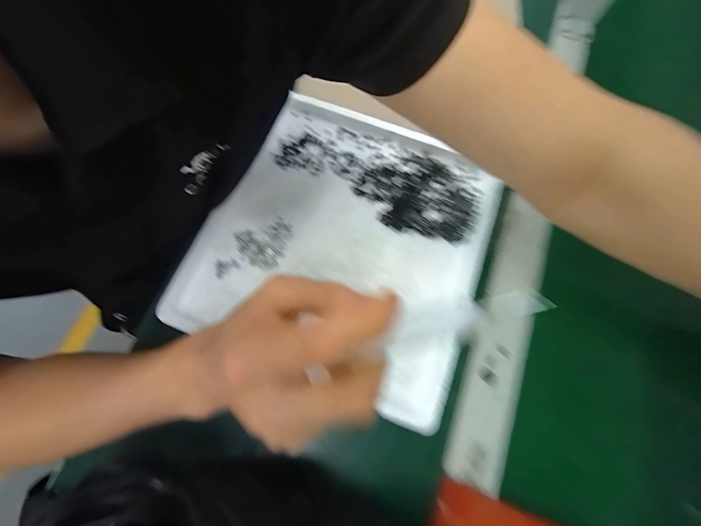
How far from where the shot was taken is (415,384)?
251mm

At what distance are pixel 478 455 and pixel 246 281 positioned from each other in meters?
0.253

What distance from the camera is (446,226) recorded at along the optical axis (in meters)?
0.302

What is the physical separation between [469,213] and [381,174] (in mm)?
98

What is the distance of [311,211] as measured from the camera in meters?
0.306

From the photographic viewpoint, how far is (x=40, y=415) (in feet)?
0.755

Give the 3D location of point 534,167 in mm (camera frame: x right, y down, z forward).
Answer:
(119, -62, 196)

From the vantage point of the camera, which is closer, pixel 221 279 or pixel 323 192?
pixel 221 279

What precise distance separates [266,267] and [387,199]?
13.8 cm

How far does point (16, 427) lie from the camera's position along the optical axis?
0.747 feet

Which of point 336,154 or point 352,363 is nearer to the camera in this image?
point 352,363

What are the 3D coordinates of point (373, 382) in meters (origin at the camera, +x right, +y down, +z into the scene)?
(0.011, 0.057, 0.144)

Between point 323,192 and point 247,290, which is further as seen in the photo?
point 323,192

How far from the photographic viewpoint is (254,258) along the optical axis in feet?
0.942

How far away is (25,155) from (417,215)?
284 mm

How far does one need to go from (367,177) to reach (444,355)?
0.188 metres

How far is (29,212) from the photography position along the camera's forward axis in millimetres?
192

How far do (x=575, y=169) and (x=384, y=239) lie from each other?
0.520 feet

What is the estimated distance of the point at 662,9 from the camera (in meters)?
0.875

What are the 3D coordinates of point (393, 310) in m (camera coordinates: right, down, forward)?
(0.020, 0.022, 0.142)

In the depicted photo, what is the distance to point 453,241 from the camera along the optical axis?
29.7 cm
